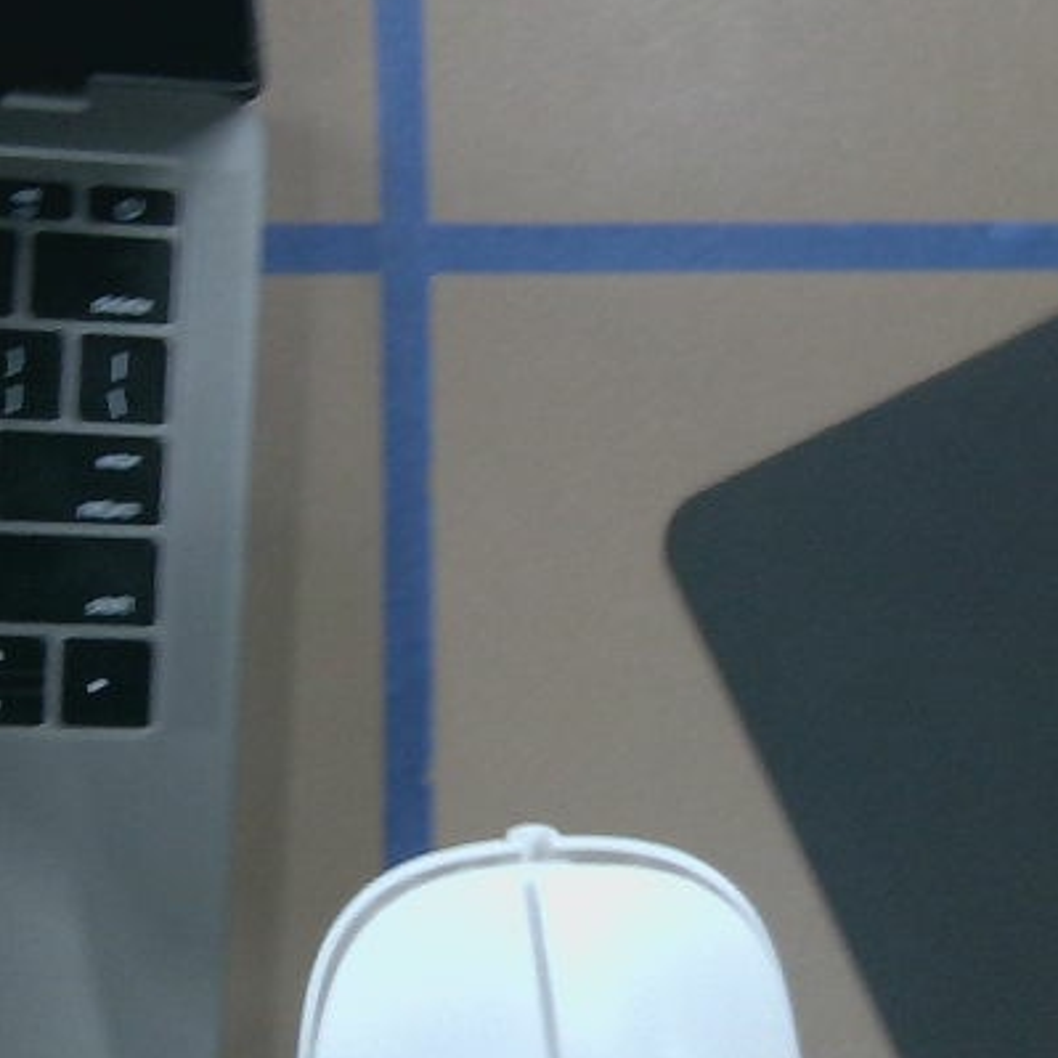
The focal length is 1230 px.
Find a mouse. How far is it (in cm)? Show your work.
Position in the image: (550, 1016)
Endpoints: (303, 1016), (794, 1016)
Size in pixels = 794 - 303 = 491 px
Physical size ≈ 6.3 cm
Depth = focal length * physical size / size in pixels = 1230 * 6.3 / 491 = 15.8 cm
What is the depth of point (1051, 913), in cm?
25.7
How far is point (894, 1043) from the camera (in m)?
0.253
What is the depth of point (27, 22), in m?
0.215
